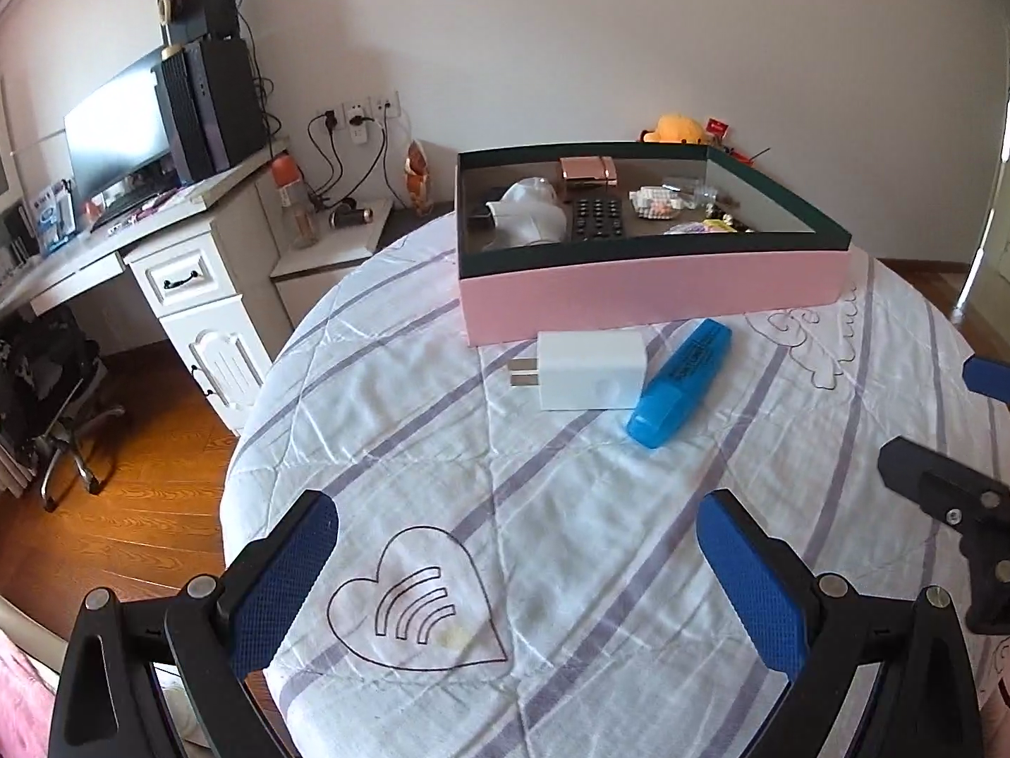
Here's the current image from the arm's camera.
**Seen from behind a backlit sign showing this photo, does the heart drawing appear to the left or right of the white charger?**
Right.

**To shift a digital zoom from framing the heart drawing to framing the white charger, which horizontal direction must the view pan in the image, right or left?**
Right.

